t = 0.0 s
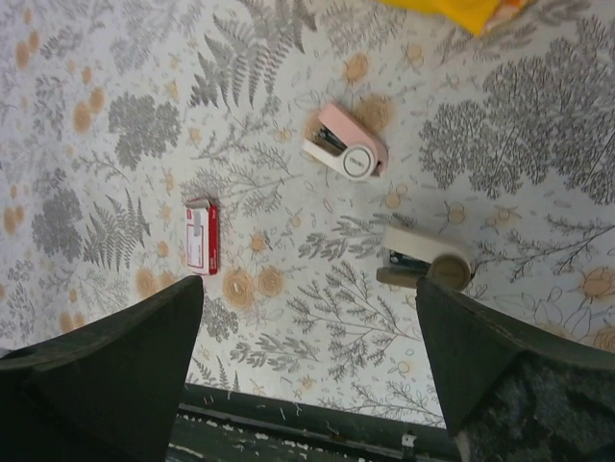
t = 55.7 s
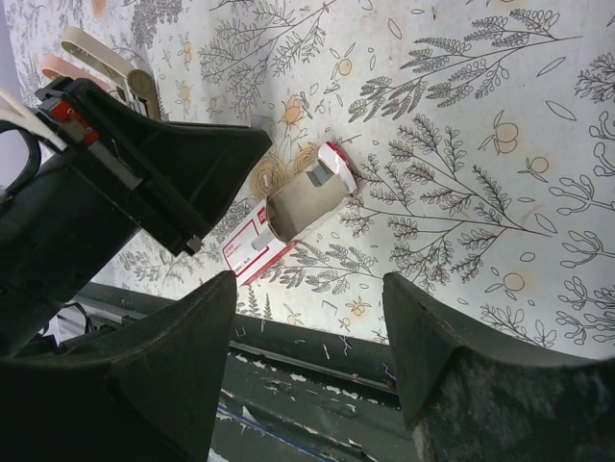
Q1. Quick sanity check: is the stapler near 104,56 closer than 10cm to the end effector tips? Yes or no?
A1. no

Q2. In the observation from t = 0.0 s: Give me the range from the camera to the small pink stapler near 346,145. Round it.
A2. approx. 27cm

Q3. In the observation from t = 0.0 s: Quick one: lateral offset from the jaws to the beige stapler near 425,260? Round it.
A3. 8cm to the right

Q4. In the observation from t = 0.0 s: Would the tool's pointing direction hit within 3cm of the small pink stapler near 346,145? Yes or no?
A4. no

